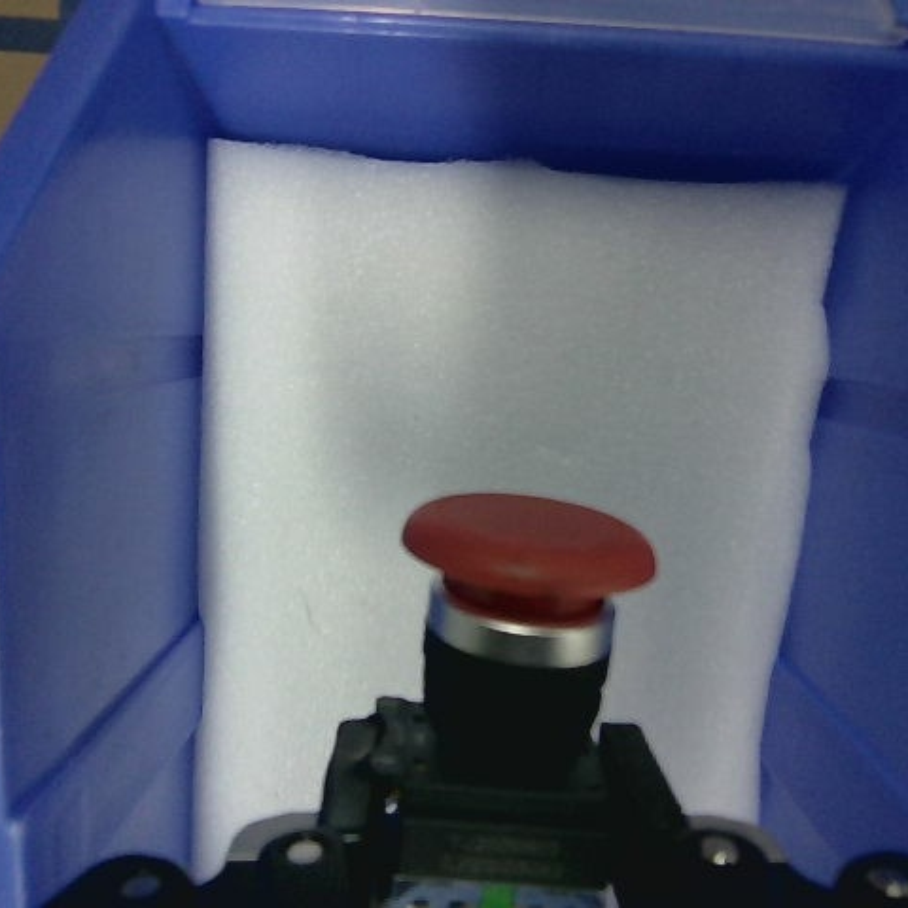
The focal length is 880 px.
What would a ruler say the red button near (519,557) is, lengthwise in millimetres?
41 mm
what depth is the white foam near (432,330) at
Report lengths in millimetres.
245 mm
